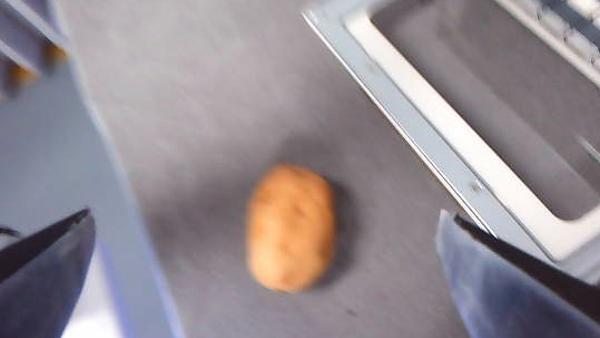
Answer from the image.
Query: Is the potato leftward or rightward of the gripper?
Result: right
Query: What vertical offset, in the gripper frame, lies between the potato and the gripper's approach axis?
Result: down by 12.2 cm
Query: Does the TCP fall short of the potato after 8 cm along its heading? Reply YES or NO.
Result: YES
